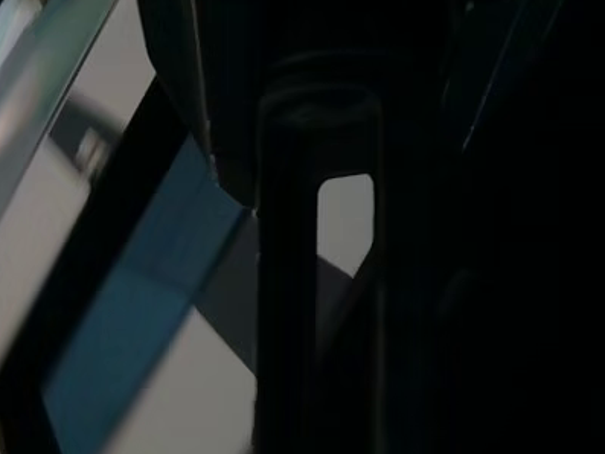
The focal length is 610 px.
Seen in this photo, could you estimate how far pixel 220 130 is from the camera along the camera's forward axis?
0.241 ft

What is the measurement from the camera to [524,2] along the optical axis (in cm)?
6.7

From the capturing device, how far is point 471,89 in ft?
0.25

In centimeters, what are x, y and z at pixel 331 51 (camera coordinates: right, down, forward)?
(0.3, -1.9, 6.6)

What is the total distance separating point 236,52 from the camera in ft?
0.21

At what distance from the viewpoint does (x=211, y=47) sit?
0.214 ft

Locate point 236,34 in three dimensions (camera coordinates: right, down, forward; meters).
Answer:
(-0.007, -0.021, 0.064)

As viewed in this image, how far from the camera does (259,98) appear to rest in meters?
0.07

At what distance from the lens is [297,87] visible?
6.8 centimetres

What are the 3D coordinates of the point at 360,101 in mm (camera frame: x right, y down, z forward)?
(6, -14, 67)

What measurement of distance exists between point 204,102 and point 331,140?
16 millimetres

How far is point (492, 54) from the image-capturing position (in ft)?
0.24

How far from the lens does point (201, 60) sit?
66 millimetres
